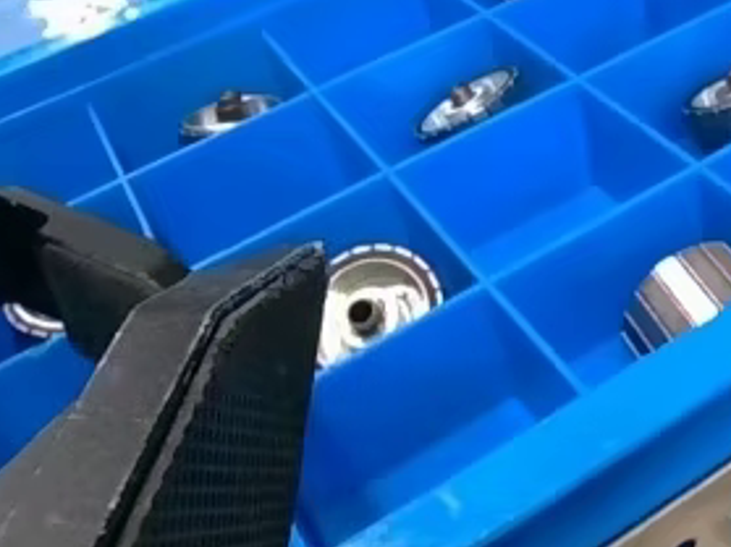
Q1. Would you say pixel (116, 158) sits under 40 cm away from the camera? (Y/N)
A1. Y.

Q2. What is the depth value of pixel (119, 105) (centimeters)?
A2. Roughly 31.1 cm from the viewpoint.

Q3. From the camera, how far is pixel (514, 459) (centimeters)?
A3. Somewhere near 15.7 cm.

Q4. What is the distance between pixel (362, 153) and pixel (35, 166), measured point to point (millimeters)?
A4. Best guess: 102 mm.

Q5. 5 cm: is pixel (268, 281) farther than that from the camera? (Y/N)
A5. Y.

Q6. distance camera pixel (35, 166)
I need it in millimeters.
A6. Roughly 309 mm.

